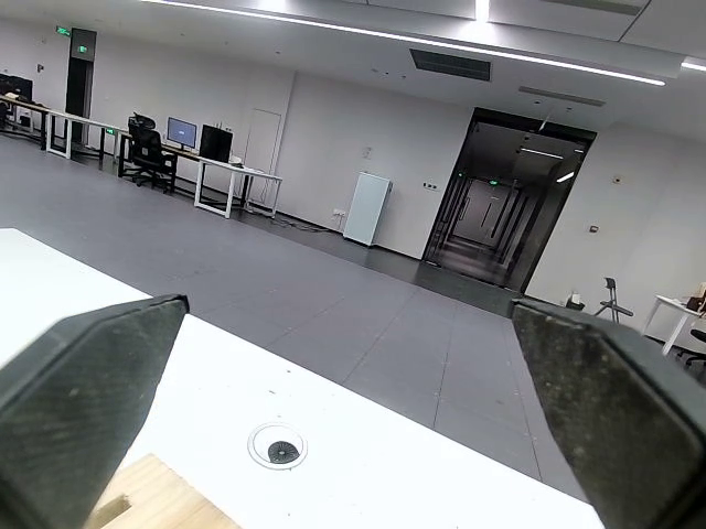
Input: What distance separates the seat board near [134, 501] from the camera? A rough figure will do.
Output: 8 in.
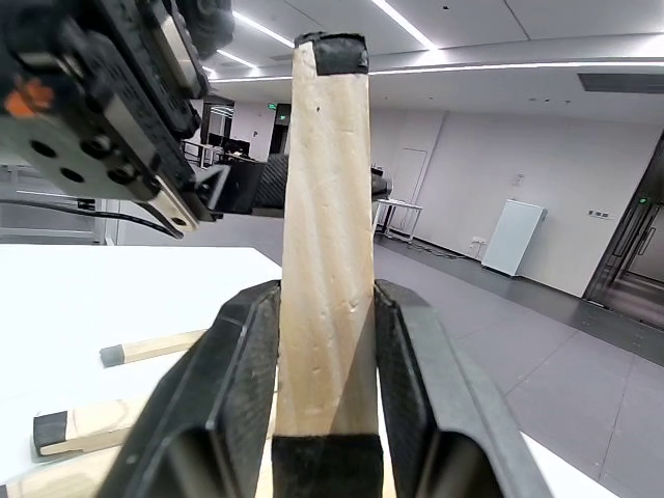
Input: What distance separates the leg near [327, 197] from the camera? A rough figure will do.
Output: 4 in.
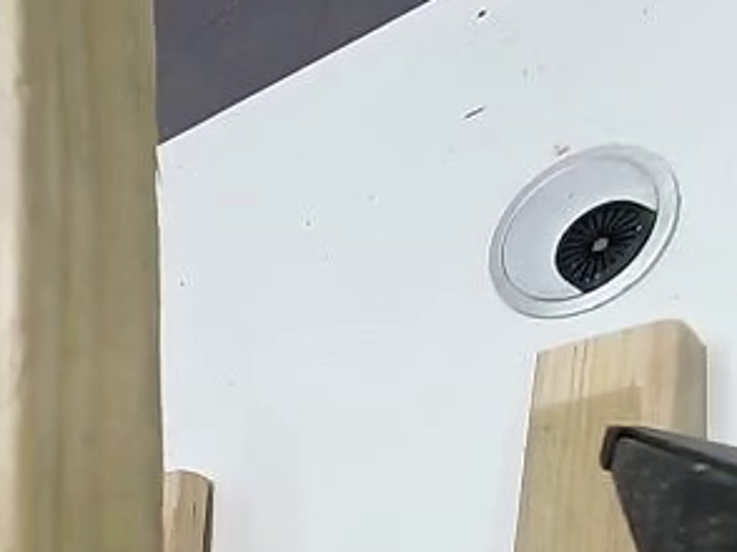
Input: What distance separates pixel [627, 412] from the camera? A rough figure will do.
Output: 8 in.
